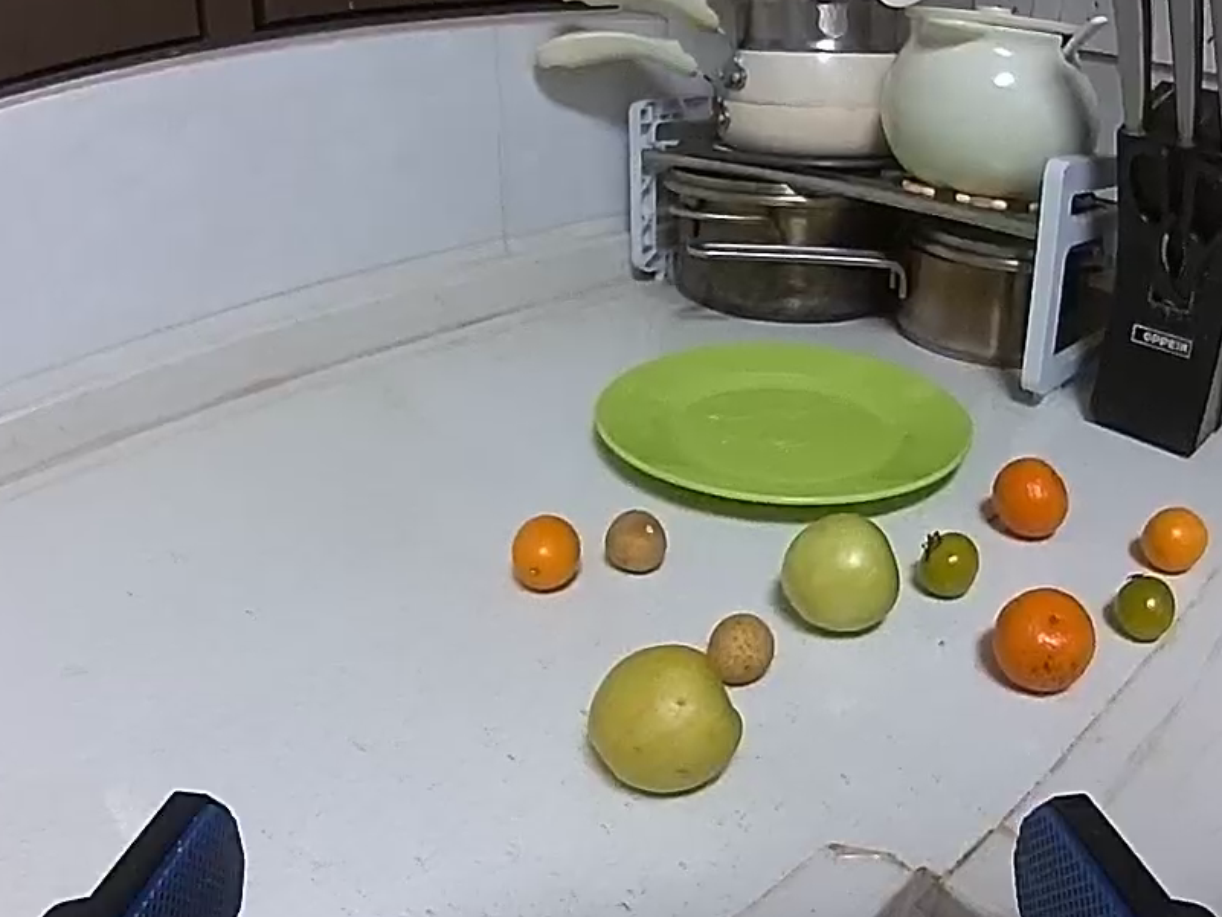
Shove the large orange at (1041, 644) toward the large yellow-green fruit at (659, 713): does it go left or right in this picture?
[A] right [B] left
Answer: [B]
Were the wrist camera rolled upside down about its lens axis, would the large orange at (1041, 644) show up to the left or right of the large yellow-green fruit at (659, 713)?
[A] right [B] left
Answer: [B]
